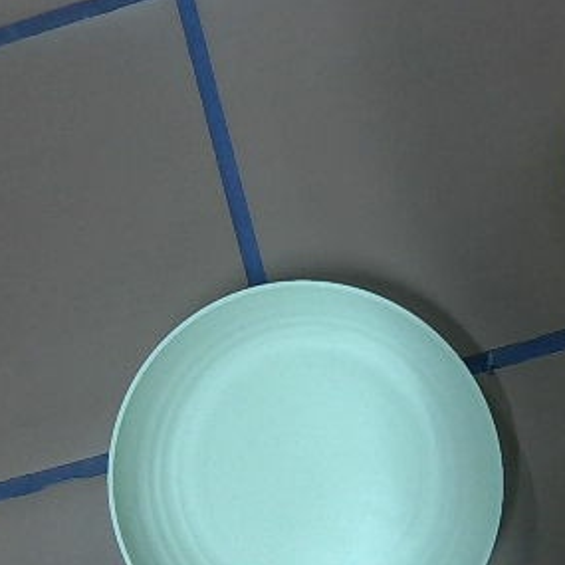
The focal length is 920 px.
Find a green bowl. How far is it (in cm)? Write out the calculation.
Position in the image: (304, 454)
Edge pixels: (110, 481), (502, 481)
Apparent size = 502 − 110 = 392 px
Real size ≈ 20.0 cm
Depth = focal length × real size ÷ apparent size = 920 × 20.0 ÷ 392 = 46.9 cm
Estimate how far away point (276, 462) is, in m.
0.482
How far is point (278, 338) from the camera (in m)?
0.479
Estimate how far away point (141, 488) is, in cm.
47.8
